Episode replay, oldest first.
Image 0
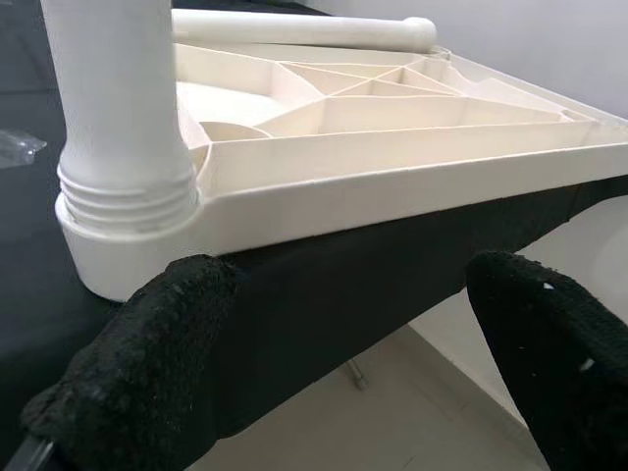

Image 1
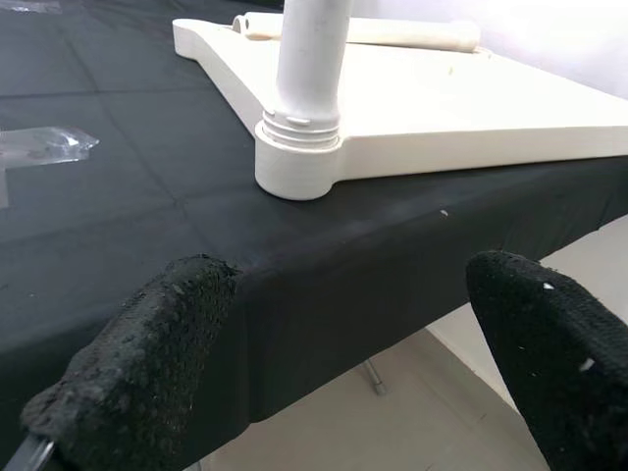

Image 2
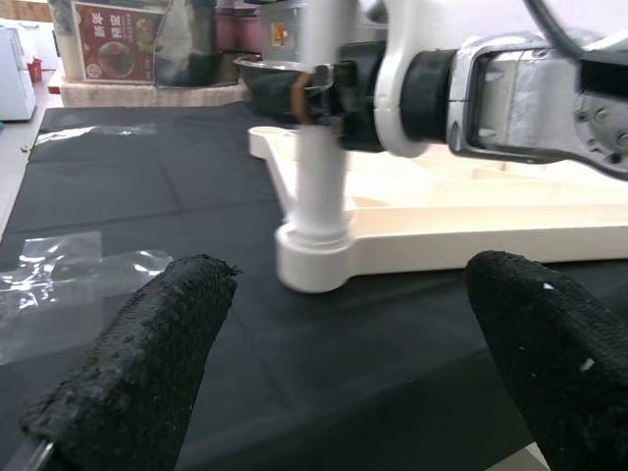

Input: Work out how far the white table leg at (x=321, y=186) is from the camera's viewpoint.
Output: 245 millimeters
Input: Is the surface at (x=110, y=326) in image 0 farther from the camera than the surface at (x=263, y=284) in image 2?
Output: nope
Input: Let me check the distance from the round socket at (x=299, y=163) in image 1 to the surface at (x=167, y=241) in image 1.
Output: 76 millimeters
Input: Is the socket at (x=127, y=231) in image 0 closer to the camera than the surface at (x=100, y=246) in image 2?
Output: yep
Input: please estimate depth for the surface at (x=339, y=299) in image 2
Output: 279 millimeters
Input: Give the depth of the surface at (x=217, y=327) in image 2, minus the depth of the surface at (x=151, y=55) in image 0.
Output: -21 millimeters
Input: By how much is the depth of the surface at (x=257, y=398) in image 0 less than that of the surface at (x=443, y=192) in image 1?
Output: 47 millimeters
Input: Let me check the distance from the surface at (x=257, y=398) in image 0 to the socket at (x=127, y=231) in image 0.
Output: 119 millimeters
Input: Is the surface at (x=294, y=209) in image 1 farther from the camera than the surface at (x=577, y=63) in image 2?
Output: yep
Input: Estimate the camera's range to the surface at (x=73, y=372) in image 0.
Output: 56 millimeters
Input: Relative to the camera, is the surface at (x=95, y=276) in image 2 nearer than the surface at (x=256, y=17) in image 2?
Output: yep
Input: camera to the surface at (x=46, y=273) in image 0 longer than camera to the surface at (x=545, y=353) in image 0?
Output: yep
